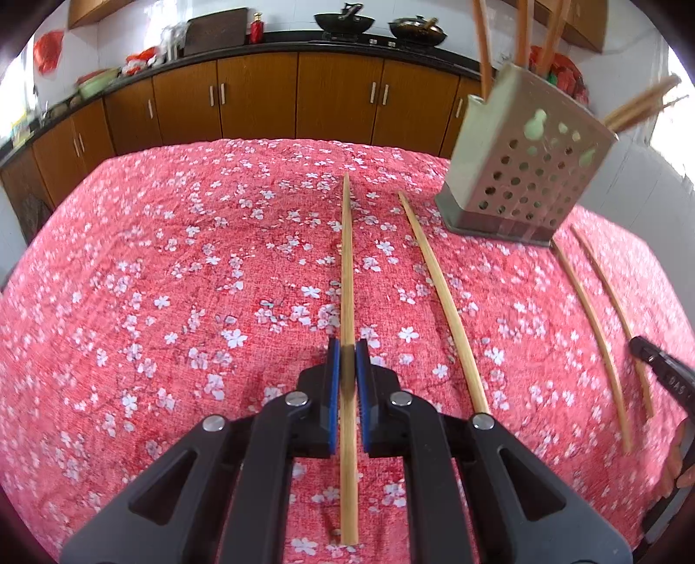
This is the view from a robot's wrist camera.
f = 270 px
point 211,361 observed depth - 111 millimeters
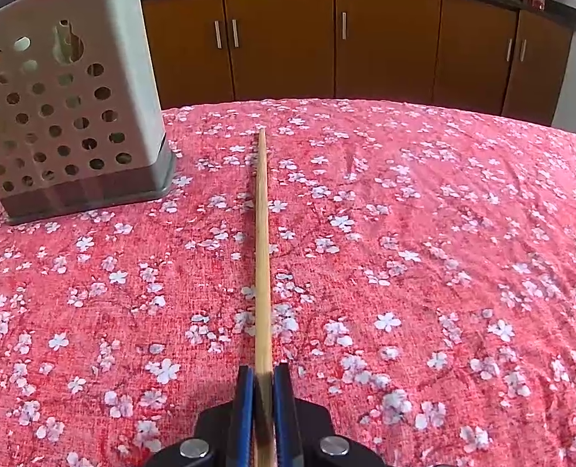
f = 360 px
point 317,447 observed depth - 69 millimeters
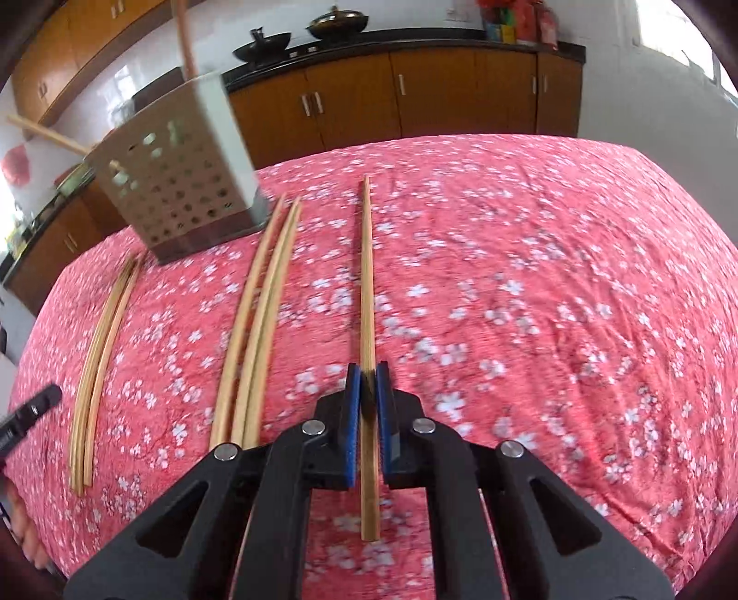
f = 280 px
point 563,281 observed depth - 138 millimeters
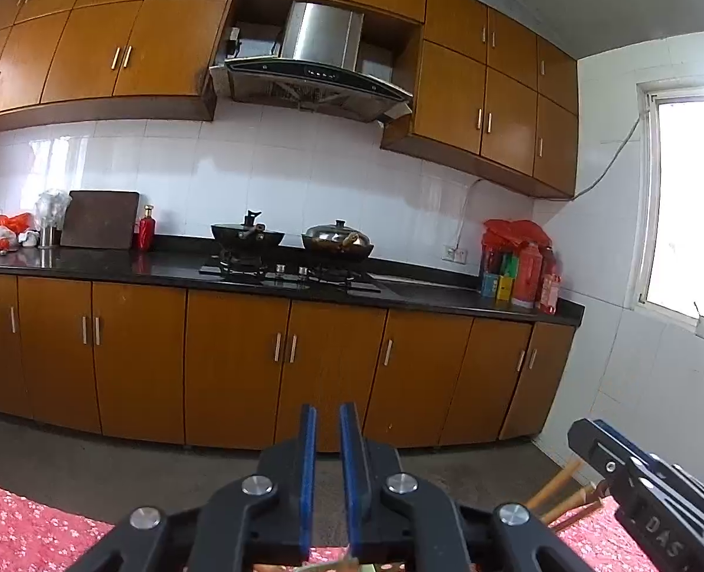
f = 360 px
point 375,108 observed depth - 1514 millimeters
